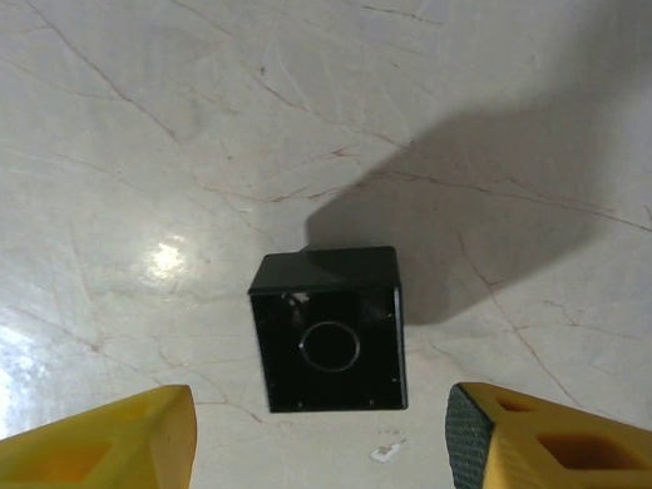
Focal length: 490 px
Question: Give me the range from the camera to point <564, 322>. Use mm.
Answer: 126 millimeters, roughly.

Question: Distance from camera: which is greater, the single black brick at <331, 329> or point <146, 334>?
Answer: Point <146, 334> is deeper.

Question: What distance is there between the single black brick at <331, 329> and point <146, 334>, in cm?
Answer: Somewhere around 6.0 centimeters.

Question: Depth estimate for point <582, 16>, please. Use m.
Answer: That's 0.099 meters.

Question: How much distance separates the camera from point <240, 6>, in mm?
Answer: Estimated at 102 millimeters.

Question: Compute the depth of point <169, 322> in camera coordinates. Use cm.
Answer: Point <169, 322> sits about 13.4 centimeters away.

